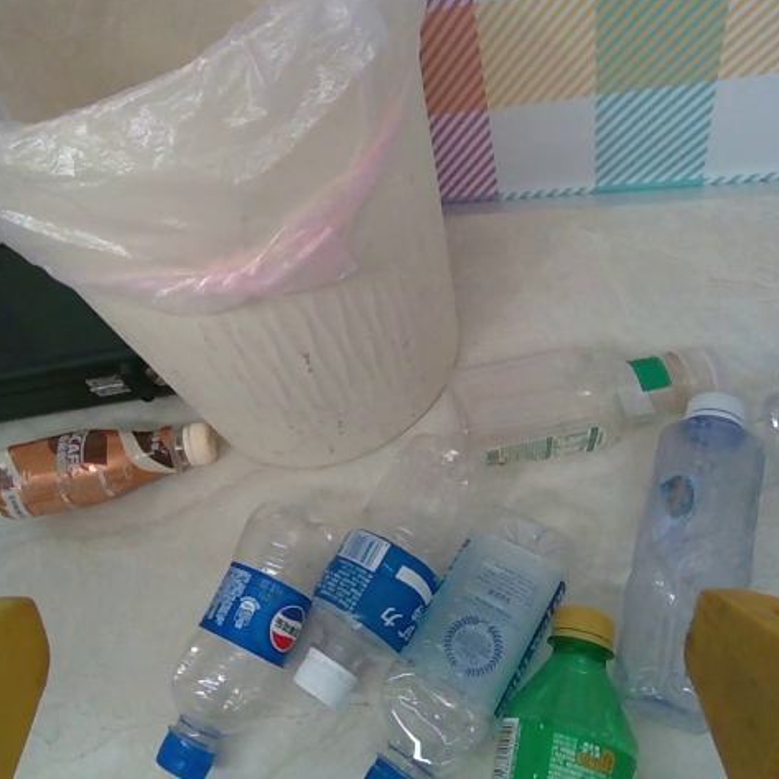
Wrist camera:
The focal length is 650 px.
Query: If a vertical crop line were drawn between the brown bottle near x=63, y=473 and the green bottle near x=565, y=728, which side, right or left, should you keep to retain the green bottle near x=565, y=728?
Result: Right.
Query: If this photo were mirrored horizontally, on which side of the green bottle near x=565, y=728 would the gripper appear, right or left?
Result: Right.
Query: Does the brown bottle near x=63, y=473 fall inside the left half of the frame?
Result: Yes.
